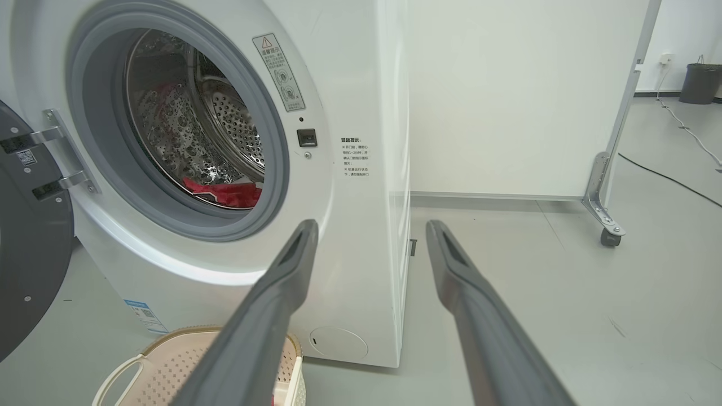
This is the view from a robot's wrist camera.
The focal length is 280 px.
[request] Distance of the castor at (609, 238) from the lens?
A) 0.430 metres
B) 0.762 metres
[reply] B
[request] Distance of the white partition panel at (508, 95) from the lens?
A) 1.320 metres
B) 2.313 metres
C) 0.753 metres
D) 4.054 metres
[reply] C
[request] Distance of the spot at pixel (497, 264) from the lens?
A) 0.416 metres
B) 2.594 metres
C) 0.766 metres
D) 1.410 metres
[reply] C
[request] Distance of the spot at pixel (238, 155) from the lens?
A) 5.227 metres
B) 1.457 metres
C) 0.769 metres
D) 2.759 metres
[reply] C
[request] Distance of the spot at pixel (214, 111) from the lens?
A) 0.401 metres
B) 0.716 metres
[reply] B
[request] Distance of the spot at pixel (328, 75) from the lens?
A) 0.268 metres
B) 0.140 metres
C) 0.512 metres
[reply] A
